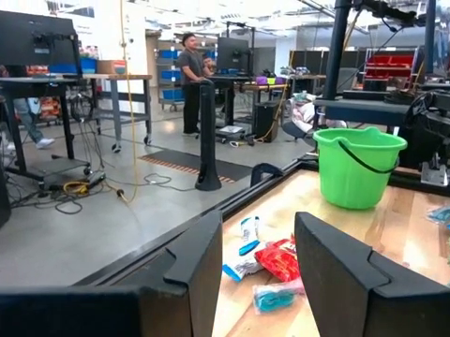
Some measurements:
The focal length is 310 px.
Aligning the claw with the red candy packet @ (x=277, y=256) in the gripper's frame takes 45 mm right and 177 mm down.
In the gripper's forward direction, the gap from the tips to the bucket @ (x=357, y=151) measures 394 mm.
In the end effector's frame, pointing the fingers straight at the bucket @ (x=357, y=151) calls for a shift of 198 mm right and 86 mm down.
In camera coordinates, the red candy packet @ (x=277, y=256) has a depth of 384 mm.
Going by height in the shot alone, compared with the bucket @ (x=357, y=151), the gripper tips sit lower.
